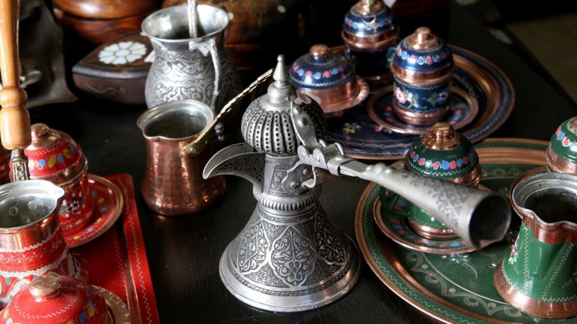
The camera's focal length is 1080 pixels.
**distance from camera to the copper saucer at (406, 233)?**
Approx. 93cm.

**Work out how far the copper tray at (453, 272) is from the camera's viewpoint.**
Approx. 90cm.

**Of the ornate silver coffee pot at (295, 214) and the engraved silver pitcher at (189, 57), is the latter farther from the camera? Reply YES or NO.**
YES.

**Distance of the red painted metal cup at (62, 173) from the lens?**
Approx. 93cm.

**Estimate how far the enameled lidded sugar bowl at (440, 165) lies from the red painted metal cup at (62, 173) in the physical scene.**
Approx. 32cm.

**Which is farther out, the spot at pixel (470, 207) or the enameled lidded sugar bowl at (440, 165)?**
The enameled lidded sugar bowl at (440, 165).

